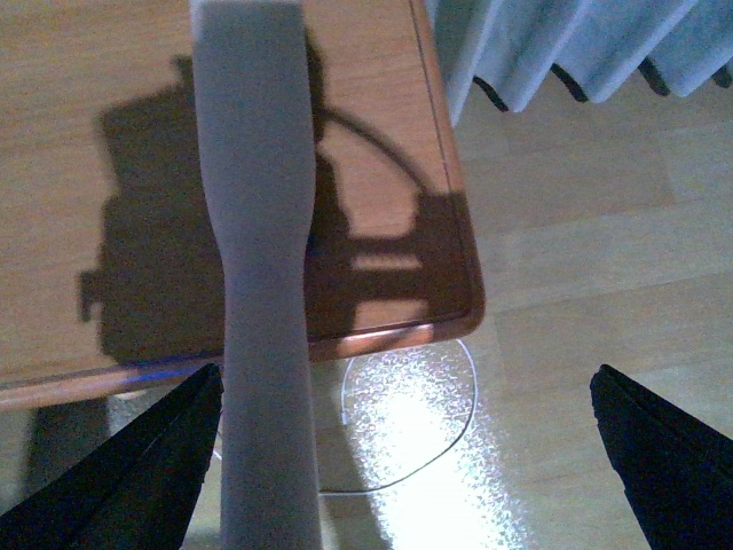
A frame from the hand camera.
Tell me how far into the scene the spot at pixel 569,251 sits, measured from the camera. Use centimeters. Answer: 76.8 centimeters or so.
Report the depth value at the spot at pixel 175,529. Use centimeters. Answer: Somewhere near 8.3 centimeters.
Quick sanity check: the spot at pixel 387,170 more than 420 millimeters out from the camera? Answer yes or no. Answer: no
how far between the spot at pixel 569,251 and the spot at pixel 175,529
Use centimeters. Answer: Straight line: 78.8 centimeters.
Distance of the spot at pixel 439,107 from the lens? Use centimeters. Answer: I'd estimate 20.4 centimeters.
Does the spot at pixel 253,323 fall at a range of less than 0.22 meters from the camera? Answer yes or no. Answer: yes
